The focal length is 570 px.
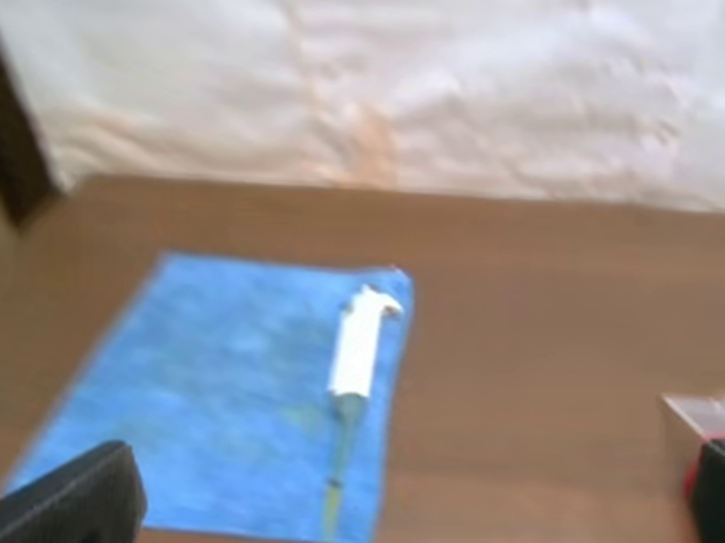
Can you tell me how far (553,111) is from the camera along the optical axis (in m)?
0.696

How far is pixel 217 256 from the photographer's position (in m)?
0.706

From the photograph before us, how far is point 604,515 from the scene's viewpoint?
43.6 cm

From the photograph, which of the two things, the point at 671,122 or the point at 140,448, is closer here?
the point at 140,448

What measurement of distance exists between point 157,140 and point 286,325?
15.01 inches

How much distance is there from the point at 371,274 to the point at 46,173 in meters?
0.574

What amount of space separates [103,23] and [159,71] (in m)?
0.083

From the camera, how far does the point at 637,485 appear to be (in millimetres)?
454

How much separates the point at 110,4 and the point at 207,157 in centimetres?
21.8

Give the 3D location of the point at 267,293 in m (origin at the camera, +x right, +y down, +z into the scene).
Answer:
(-0.104, 0.024, 0.646)

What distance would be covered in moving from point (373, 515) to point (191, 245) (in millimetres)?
418

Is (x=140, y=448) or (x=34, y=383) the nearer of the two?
(x=140, y=448)

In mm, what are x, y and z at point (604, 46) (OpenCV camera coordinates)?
(280, -260, 639)

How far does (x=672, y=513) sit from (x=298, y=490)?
0.297 m

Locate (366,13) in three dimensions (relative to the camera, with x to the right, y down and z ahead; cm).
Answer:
(0.5, -30.2, 66.6)

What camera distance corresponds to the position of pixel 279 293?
2.116ft

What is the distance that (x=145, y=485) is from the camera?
18.79 inches

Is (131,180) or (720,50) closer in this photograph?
(720,50)

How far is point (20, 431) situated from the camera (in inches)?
20.80

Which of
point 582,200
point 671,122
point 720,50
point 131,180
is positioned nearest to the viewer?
point 720,50

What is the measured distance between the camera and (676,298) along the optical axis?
0.610 m

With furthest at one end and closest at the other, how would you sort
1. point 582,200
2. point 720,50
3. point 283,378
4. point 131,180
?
point 131,180
point 582,200
point 720,50
point 283,378

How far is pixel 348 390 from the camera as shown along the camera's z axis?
52.0 cm
